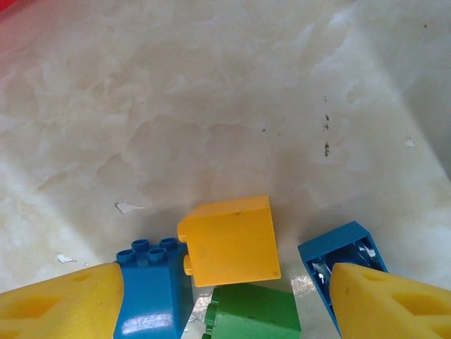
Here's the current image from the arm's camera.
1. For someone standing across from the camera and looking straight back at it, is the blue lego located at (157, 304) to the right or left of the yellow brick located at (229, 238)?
right
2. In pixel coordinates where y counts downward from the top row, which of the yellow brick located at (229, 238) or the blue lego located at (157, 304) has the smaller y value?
the yellow brick
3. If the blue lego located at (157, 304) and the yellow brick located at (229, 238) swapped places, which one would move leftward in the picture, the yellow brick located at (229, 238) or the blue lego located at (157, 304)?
the yellow brick
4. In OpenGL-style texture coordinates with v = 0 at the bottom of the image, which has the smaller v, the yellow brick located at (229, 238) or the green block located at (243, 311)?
the green block
